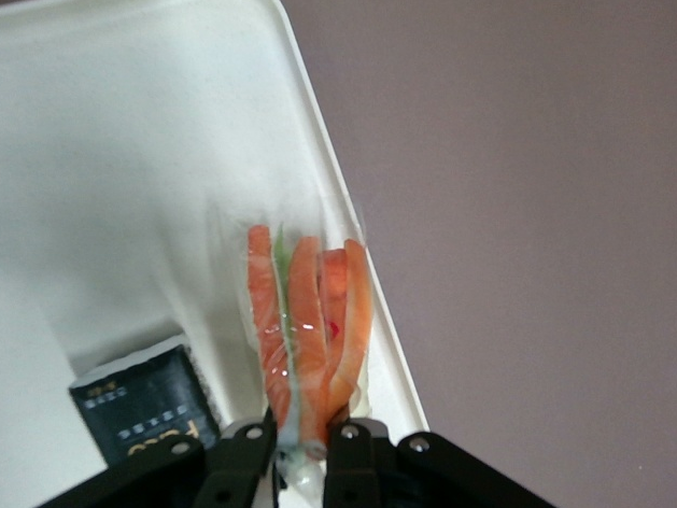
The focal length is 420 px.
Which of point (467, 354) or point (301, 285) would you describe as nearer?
point (301, 285)

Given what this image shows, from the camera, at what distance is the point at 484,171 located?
264 mm

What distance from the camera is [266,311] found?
14.4 centimetres

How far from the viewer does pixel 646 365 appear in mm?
321

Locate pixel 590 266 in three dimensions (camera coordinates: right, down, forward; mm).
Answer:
(181, 9, 295)

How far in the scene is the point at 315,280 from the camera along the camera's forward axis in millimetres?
154

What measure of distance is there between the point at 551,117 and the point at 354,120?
13.7 centimetres

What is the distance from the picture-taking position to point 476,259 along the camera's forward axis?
270 millimetres

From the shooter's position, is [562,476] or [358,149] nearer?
[358,149]

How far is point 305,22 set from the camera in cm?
22.5

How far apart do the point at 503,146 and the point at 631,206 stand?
118 millimetres

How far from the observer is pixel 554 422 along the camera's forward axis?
30.3 cm

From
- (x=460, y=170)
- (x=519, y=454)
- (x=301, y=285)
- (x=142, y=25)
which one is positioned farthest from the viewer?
(x=519, y=454)

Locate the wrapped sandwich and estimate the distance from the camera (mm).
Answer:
(305, 328), 140 mm

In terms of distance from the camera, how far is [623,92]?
285 millimetres

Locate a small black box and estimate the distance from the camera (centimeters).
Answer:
(143, 415), 19.6 centimeters

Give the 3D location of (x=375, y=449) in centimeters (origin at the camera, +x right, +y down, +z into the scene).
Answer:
(0.9, 4.8, 10.2)

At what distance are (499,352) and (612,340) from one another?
0.100 m

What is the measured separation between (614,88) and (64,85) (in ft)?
1.097
